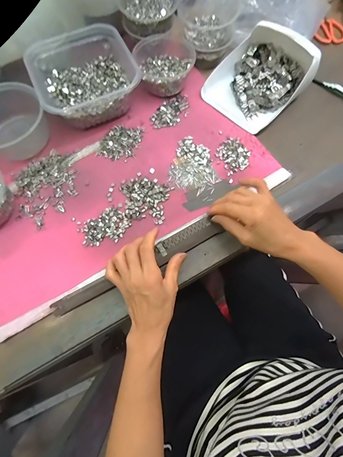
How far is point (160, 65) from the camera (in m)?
0.463
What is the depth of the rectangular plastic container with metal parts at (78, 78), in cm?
46.3
